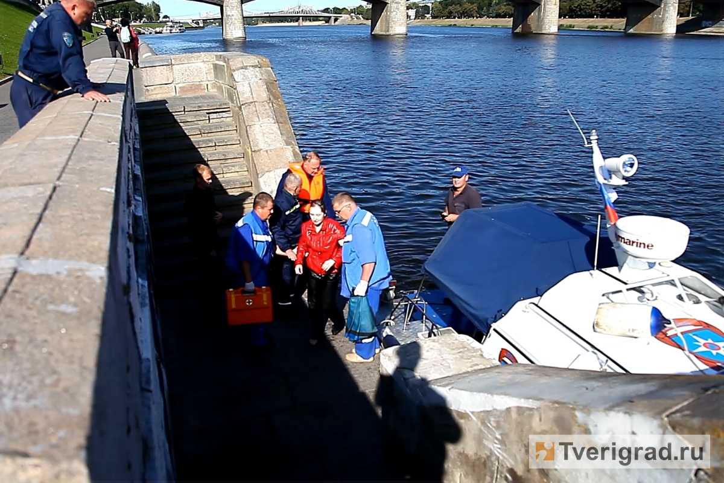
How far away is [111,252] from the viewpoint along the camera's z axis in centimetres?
191

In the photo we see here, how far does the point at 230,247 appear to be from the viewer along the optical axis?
5.68m

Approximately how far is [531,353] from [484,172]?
12.5 meters

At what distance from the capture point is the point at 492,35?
262 ft

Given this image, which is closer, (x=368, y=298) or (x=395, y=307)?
(x=368, y=298)

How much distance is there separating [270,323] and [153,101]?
17.4 ft

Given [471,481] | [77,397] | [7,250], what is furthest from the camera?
[471,481]

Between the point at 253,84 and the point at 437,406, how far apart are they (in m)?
6.67

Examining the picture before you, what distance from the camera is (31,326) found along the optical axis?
4.77ft

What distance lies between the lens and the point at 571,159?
1869 centimetres

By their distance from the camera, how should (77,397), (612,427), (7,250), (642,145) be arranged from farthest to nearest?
1. (642,145)
2. (612,427)
3. (7,250)
4. (77,397)

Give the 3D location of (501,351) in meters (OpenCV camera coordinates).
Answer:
(1.27, 0.99, 5.59)

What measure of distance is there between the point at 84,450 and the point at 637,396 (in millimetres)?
2248

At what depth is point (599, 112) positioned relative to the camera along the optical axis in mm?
24828

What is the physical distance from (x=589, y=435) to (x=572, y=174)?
1555cm

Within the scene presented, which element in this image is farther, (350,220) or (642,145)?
(642,145)

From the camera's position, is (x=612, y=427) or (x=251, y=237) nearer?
(x=612, y=427)

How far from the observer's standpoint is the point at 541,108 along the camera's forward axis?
26172 millimetres

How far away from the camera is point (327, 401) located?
5.14m

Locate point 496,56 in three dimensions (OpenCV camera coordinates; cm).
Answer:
(1070, -1474, 4909)

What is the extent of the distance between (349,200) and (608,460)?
132 inches

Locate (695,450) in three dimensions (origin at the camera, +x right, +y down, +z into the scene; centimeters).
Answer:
(123, 77, 227)

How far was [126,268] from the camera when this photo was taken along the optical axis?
8.39 feet
